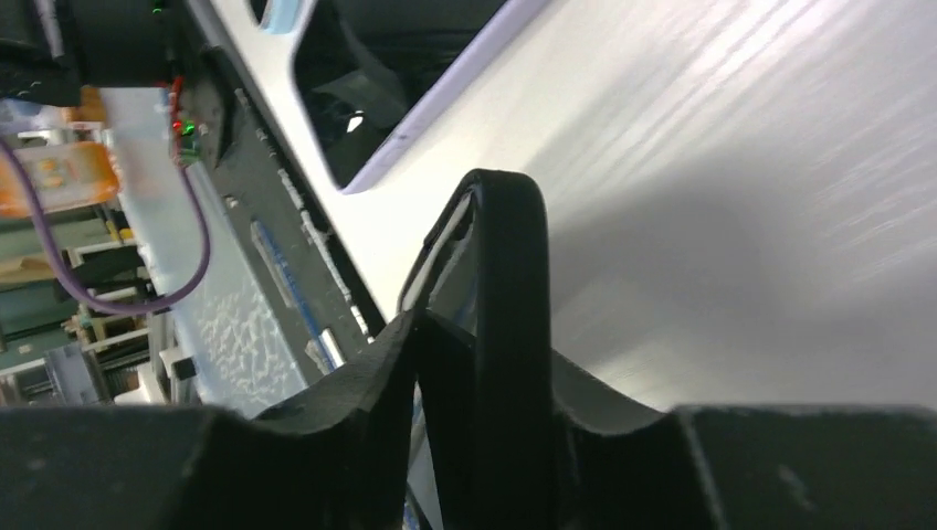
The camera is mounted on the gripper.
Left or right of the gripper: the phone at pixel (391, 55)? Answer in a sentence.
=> In this image, the phone at pixel (391, 55) sits on the gripper's left.
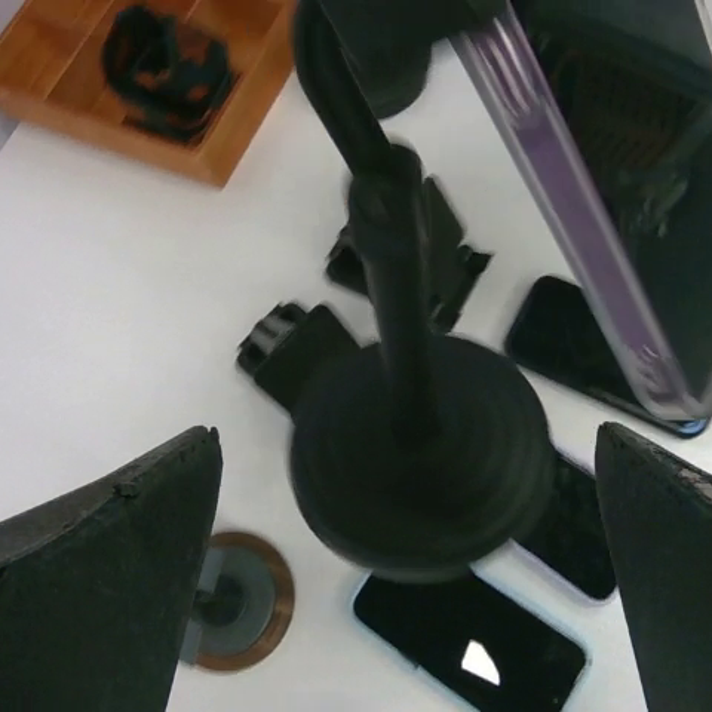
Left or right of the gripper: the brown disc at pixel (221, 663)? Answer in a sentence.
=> In this image, the brown disc at pixel (221, 663) sits on the gripper's left.
